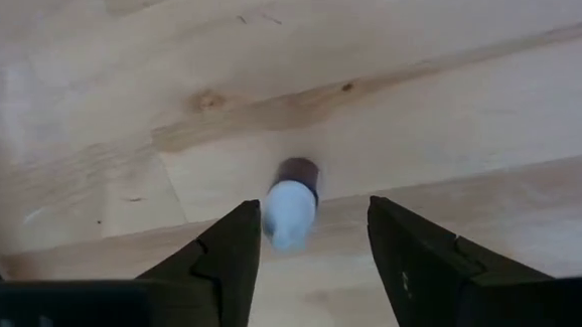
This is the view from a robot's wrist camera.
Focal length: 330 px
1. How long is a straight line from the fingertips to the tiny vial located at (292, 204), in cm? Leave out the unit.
1.1
